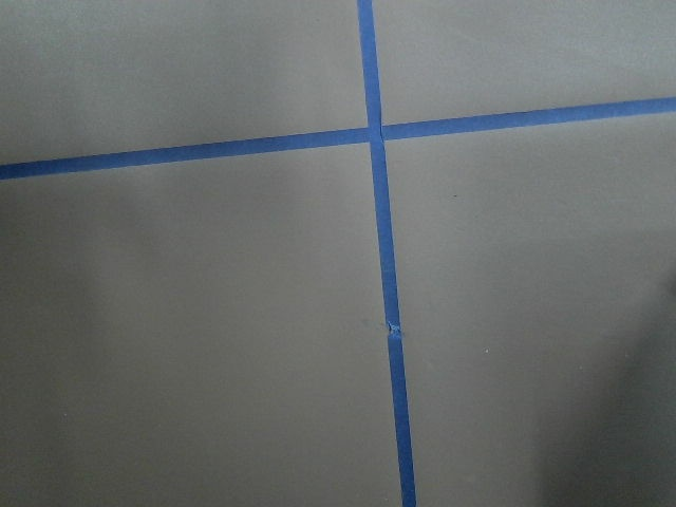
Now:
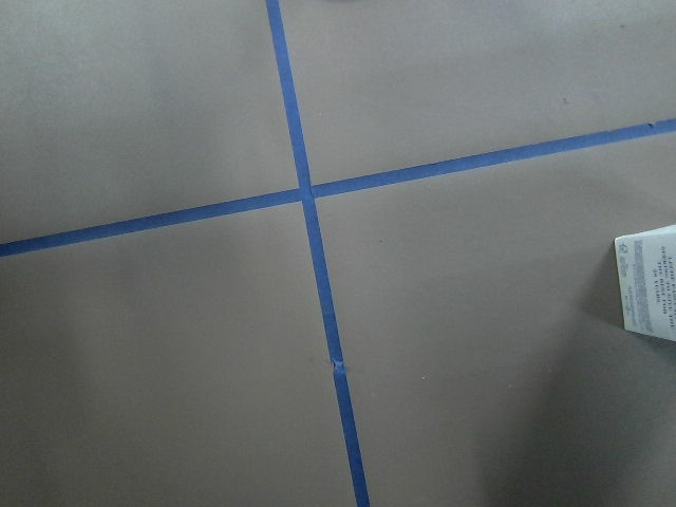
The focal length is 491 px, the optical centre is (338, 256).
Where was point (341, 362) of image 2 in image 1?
[398, 327]
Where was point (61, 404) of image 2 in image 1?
[83, 346]
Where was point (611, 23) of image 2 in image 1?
out of view
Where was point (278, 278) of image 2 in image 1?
[335, 227]
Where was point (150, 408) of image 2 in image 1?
[182, 359]
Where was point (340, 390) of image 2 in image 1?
[393, 357]
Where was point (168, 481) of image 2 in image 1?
[196, 438]
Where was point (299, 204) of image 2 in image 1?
[366, 145]
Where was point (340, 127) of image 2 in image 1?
[421, 60]
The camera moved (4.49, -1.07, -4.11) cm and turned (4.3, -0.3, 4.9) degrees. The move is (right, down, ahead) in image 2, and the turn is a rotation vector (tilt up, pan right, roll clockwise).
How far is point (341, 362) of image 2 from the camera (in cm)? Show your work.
Match in image 1: (398, 327)
Lens distortion: small
Corrected for the turn = (398, 327) rotated by (-4.3, 0.3, -4.9) degrees = (409, 360)
Shift in x = 409 - 341 = 68 px
Pixels from centre = 409 - 338 = 71 px
Depth = (focal length · move right - pixels from centre · move ahead) / shift = (491 · 4.49 - 71 · (-4.11)) / 68 = (2204.59 - (-291.81)) / 68 = 2496.4 / 68 = 36.7 cm
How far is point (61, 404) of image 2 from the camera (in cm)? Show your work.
Match in image 1: (83, 346)
Lens distortion: small
Corrected for the turn = (83, 346) rotated by (-4.3, 0.3, -4.9) degrees = (92, 406)
Shift in x = 92 - 61 = 31 px
Pixels from centre = 92 - 338 = -246 px
Depth = (focal length · move right - pixels from centre · move ahead) / shift = (491 · 4.49 - (-246) · (-4.11)) / 31 = (2204.59 - 1011.06) / 31 = 1193.53 / 31 = 38.5 cm
